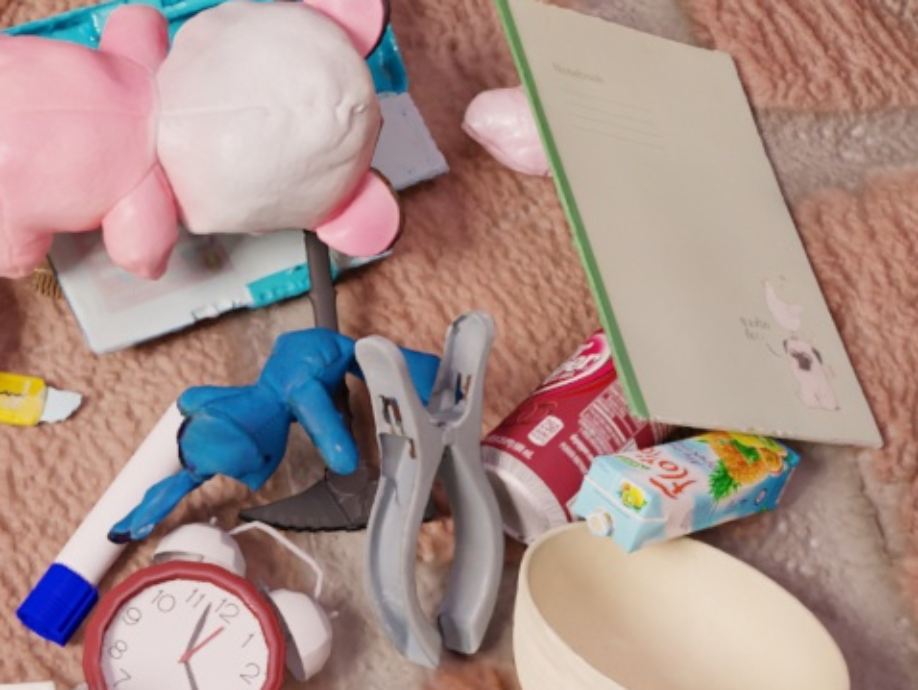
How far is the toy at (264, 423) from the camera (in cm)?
81.0
